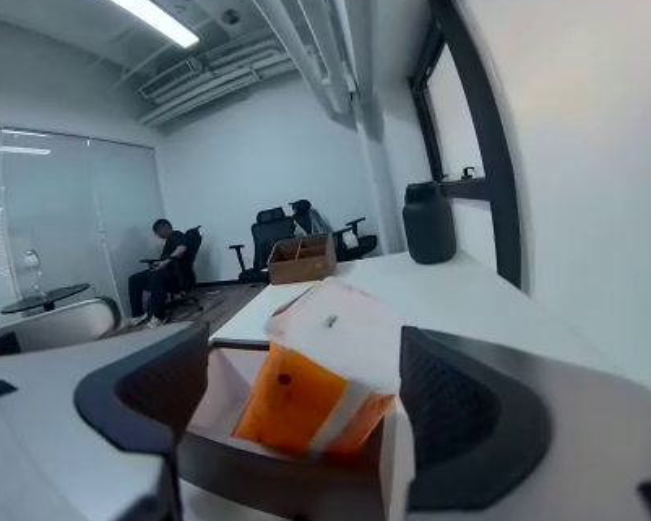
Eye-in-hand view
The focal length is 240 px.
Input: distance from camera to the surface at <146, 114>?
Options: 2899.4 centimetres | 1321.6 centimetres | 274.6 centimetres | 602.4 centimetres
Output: 274.6 centimetres
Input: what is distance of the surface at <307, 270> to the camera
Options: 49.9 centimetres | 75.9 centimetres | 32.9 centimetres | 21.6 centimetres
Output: 75.9 centimetres
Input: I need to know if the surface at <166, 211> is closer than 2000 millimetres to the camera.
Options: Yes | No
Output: No
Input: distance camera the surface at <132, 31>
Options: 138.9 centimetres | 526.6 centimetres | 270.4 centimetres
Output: 138.9 centimetres
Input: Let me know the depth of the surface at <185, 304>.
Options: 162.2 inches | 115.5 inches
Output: 115.5 inches
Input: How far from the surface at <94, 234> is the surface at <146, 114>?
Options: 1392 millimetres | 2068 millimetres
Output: 2068 millimetres
